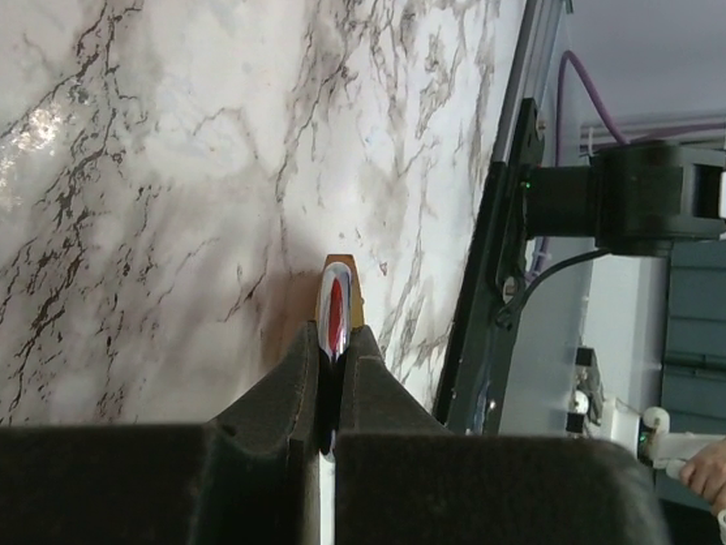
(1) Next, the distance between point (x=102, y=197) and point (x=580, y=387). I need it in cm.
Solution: 86.9 cm
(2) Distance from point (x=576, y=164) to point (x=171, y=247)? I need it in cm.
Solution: 70.4 cm
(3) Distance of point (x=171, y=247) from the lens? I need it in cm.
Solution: 14.9 cm
